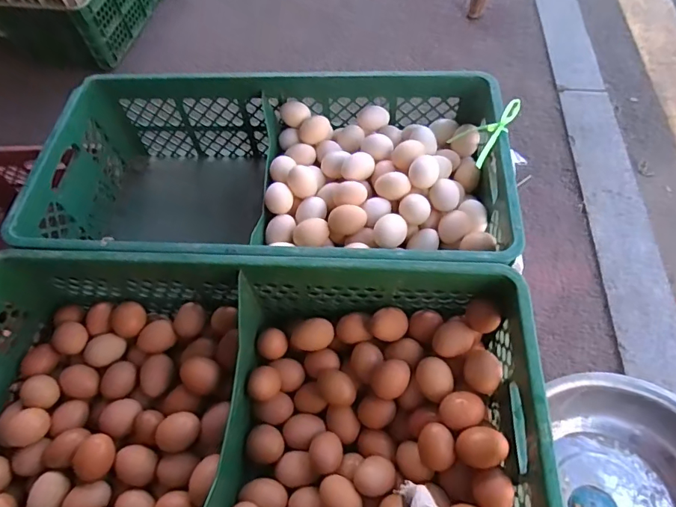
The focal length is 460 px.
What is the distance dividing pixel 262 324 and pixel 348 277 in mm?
152

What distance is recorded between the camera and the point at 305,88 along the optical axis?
0.713m

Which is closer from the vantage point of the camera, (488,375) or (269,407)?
(488,375)

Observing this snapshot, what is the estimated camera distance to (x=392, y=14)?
1.287 metres

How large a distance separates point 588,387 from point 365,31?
1.021 m

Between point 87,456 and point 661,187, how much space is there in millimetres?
1156

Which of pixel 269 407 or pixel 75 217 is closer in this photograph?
pixel 269 407

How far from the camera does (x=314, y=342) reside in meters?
0.602

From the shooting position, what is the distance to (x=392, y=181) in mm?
625

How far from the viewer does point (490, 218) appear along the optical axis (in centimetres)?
63.1

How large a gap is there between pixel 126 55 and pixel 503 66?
38.45 inches

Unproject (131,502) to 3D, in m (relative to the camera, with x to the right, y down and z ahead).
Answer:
(-0.232, 0.280, 0.519)

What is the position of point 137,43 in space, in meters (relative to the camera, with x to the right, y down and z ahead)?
(-0.539, -0.563, 1.229)

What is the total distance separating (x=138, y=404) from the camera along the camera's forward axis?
22.90 inches

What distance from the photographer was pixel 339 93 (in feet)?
2.345

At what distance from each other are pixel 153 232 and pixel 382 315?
16.85 inches

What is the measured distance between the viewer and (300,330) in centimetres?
59.9

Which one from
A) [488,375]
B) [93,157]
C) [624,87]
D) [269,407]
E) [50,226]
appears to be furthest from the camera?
[624,87]

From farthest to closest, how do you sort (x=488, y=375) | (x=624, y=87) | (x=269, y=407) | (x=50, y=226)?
(x=624, y=87), (x=50, y=226), (x=269, y=407), (x=488, y=375)

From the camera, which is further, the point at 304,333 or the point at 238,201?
the point at 238,201

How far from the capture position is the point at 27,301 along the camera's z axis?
61.3cm

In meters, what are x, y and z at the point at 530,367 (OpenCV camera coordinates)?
(0.189, 0.112, 0.461)

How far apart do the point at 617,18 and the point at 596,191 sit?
65.7cm
